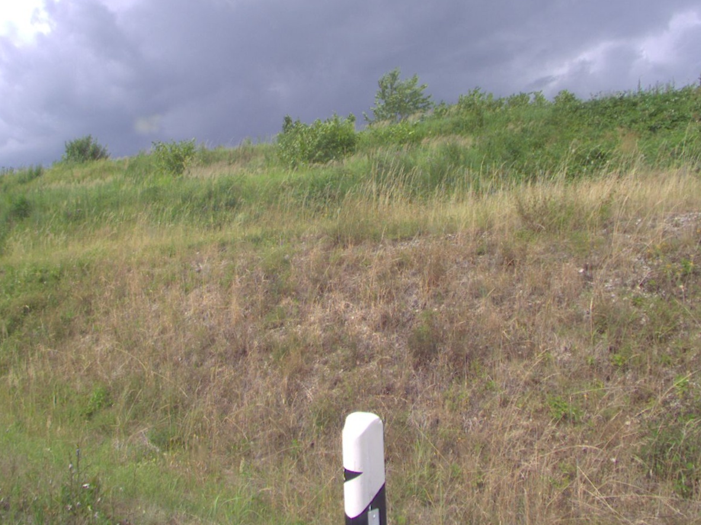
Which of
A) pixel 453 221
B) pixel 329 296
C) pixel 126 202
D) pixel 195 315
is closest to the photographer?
pixel 329 296

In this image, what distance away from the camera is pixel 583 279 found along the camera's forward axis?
19.8 feet

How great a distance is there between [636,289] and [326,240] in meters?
4.07

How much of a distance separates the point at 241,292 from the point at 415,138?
49.1 feet

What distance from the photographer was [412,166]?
1607 cm

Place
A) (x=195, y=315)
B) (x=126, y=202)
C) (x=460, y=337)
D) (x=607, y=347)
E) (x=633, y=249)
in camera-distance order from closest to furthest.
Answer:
(x=607, y=347), (x=460, y=337), (x=633, y=249), (x=195, y=315), (x=126, y=202)

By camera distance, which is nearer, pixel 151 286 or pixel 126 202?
pixel 151 286

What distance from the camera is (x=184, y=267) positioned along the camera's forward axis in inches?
340

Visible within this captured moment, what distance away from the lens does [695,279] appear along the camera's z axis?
18.5ft

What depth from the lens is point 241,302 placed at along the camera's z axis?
288 inches

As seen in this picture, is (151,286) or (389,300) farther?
(151,286)

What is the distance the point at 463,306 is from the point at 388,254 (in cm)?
149

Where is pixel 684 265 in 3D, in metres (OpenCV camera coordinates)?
(3.14, 0.02, 5.89)

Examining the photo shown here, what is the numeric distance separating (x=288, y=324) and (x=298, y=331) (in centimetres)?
21

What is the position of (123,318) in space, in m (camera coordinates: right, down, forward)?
(-3.20, 0.76, 7.93)

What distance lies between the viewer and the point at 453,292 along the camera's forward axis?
21.3 feet

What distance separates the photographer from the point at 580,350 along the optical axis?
5.36 metres

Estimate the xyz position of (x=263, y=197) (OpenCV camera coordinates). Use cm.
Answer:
(-255, -181, 1681)

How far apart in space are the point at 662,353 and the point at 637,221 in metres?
2.14

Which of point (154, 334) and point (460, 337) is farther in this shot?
point (154, 334)

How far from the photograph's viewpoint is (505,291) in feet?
20.3

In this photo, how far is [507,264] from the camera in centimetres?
660

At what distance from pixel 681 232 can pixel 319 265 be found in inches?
151
